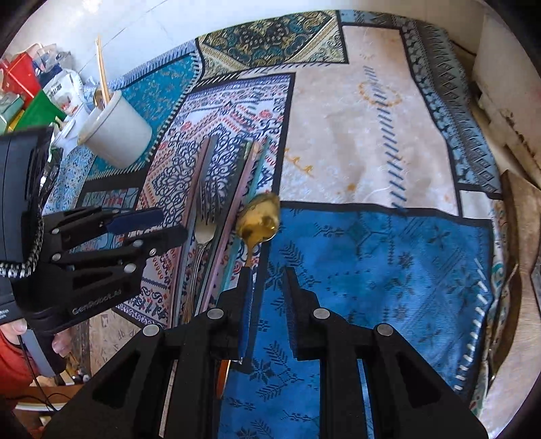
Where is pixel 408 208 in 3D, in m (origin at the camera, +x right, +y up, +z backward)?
(0.114, 0.012, -0.136)

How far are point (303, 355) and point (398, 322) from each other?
0.307ft

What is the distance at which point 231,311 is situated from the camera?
0.081 m

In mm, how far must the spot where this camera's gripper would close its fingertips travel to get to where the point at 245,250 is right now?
41

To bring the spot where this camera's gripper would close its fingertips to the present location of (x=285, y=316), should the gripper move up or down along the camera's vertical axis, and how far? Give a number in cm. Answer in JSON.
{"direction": "down", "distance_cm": 3.0}

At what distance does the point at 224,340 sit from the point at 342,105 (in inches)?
9.03

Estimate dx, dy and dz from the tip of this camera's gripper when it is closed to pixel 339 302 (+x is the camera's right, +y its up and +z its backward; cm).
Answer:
(5.2, -1.9, -0.2)

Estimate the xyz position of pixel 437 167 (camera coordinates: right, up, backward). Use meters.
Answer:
(0.159, 0.052, -0.137)

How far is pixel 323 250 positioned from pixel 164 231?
12.0 cm

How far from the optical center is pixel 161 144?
9.67 inches

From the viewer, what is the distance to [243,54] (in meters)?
0.262

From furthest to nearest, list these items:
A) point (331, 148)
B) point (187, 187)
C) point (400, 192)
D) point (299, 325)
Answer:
1. point (187, 187)
2. point (331, 148)
3. point (400, 192)
4. point (299, 325)

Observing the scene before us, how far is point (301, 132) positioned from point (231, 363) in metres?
0.216

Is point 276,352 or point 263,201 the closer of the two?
point 276,352

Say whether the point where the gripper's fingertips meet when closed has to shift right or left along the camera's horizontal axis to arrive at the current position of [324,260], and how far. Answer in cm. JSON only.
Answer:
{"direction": "right", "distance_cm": 4.2}

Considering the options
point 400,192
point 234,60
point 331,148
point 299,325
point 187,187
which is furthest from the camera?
point 234,60

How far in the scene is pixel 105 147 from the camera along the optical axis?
0.206 m

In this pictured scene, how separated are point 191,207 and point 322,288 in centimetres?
13.8

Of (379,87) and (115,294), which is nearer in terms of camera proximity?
(115,294)

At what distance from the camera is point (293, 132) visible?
0.190 m

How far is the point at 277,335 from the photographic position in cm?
13.6

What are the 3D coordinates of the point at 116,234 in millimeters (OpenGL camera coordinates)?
(-132, -9, -151)

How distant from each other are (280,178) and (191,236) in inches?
3.79

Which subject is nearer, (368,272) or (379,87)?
(368,272)

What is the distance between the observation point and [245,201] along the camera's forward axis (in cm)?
17.7

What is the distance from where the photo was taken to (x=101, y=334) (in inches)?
6.97

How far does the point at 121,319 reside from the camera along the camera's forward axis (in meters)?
0.176
